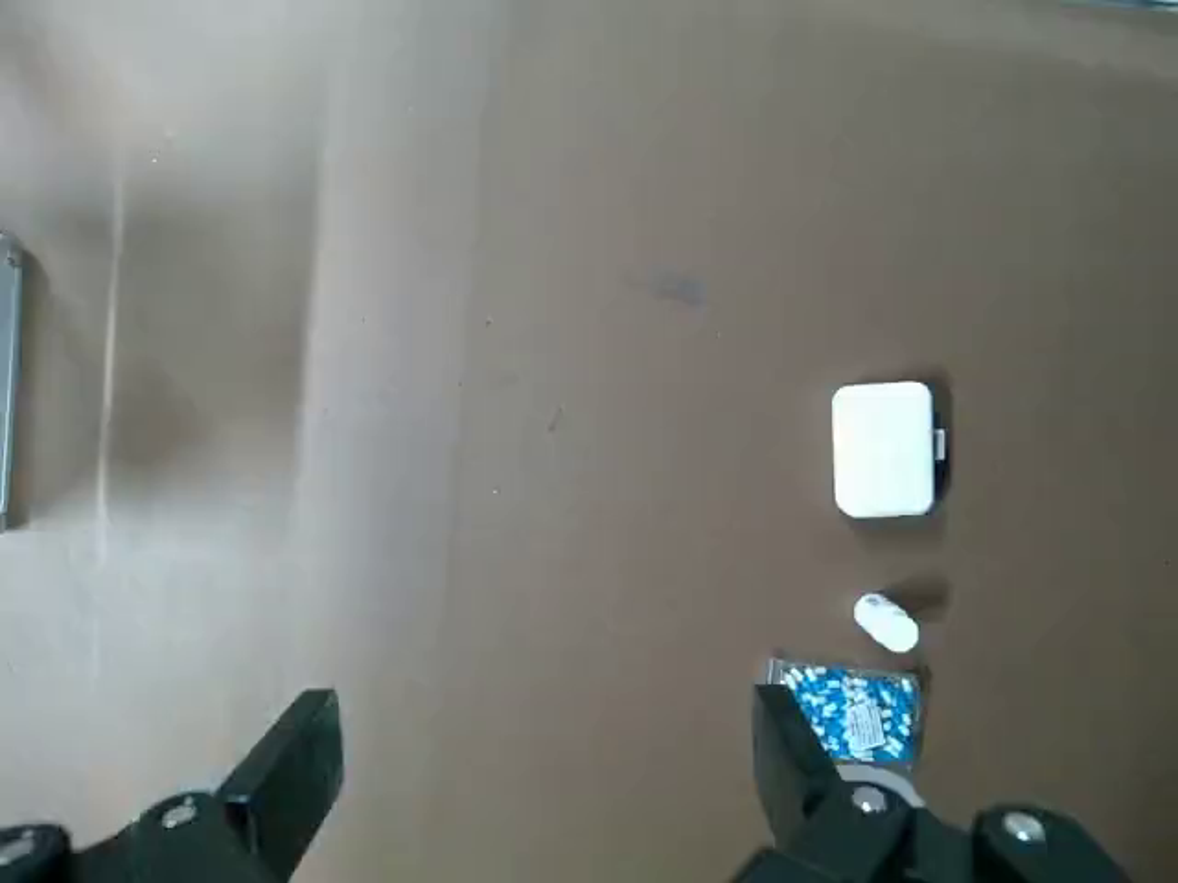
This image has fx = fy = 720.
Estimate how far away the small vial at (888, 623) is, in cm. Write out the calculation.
Real span ≈ 5.9 cm
Opposite edges: (859, 599), (914, 645)
Span in the image = √((914 - 859)² + (645 - 599)²) = 72 px
Depth = focal length · real span / span in the image = 720 · 5.9 / 72 = 59.0 cm
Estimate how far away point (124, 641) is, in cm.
61.9
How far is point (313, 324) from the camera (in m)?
0.590
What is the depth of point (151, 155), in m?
0.575
